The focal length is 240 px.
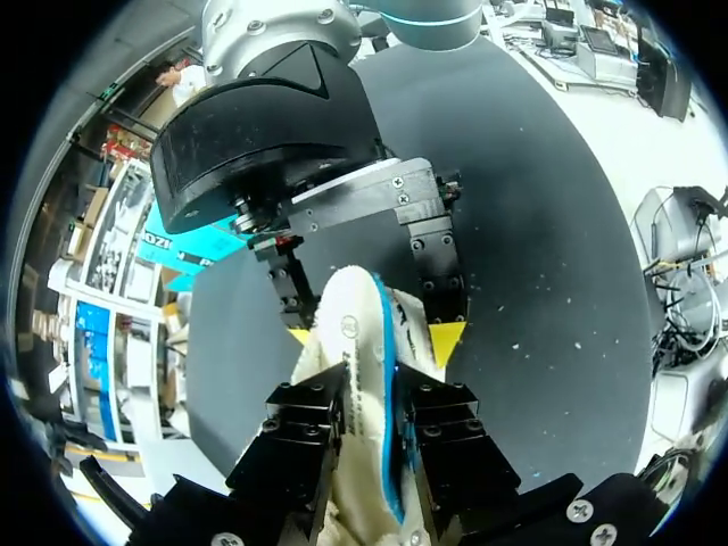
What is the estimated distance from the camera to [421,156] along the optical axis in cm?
20.0

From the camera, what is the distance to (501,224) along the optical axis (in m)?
0.148

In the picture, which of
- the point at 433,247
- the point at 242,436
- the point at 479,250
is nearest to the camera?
the point at 433,247

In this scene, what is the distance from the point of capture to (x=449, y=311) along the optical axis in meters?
0.110

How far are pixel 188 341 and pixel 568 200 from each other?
0.622 m

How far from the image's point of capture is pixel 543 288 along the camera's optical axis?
123 millimetres

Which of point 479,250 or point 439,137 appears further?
point 439,137

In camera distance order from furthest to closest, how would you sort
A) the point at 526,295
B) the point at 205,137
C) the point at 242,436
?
the point at 242,436 → the point at 526,295 → the point at 205,137

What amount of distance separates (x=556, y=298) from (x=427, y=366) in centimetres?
9.2

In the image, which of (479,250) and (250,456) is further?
(479,250)

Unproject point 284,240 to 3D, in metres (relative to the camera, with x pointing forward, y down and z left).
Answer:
(0.141, -0.024, 0.052)

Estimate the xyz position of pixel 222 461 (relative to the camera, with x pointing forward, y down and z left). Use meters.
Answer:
(0.248, 0.295, 0.239)

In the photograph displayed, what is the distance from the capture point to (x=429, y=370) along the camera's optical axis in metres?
0.125

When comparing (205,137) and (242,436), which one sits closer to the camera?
(205,137)

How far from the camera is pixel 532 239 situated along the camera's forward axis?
5.24 inches

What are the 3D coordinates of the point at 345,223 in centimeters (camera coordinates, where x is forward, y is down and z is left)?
(22.3, -5.3, 2.4)

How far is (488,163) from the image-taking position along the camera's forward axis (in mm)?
163

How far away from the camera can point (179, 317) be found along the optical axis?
1470mm

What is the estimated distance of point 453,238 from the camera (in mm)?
97

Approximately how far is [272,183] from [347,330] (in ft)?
0.271

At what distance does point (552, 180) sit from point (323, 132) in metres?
0.169

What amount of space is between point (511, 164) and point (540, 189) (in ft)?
0.109

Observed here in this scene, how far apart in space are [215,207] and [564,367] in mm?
189
